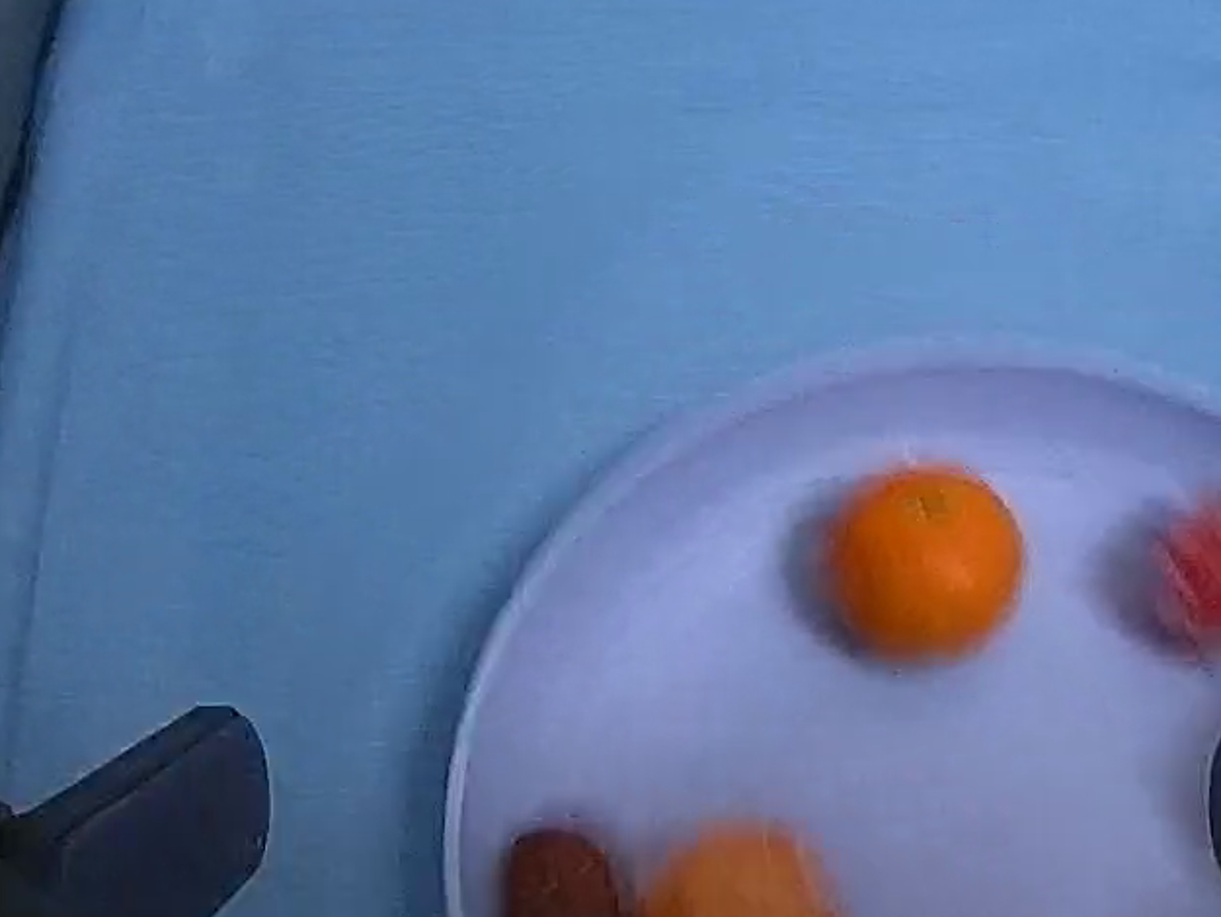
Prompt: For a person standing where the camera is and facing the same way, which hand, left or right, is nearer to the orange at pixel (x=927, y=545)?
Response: right

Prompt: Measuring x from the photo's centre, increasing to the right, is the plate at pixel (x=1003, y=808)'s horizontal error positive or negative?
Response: positive

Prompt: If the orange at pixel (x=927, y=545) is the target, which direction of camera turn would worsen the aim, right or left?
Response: left

